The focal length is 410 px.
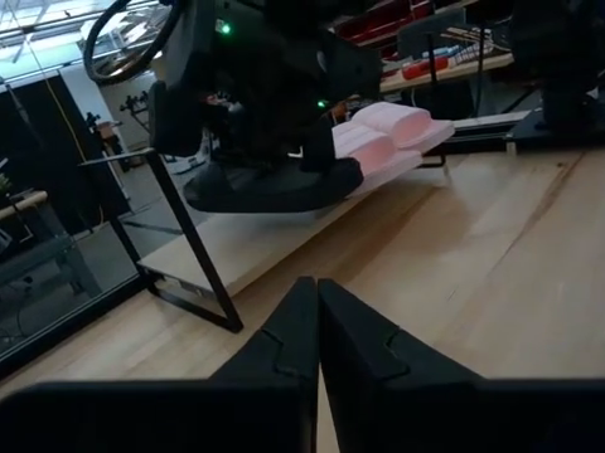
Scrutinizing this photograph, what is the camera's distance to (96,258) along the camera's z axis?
3.745m

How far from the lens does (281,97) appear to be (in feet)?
0.991

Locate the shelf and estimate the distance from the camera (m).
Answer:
(189, 239), 0.340 m

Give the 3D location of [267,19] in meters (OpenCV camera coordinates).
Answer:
(-0.024, -0.143, 0.281)

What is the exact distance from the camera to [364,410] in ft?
0.214

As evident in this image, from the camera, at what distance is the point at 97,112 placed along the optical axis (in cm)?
465.4

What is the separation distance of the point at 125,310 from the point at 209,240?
0.141 meters

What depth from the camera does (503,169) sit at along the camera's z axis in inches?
21.10

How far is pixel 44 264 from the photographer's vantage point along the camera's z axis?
2.569 m

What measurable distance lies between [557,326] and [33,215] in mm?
2880

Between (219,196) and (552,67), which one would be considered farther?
(552,67)

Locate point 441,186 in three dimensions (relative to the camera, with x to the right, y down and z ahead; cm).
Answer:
(18.2, -5.2, 54.8)

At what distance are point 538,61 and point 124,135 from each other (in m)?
5.220

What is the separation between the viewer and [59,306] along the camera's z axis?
282.3 cm

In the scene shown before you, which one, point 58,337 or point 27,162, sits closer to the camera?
point 58,337

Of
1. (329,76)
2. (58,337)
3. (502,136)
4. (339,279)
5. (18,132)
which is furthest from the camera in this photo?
(18,132)

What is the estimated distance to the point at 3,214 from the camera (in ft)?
7.254

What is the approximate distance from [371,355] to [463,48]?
7.769 feet
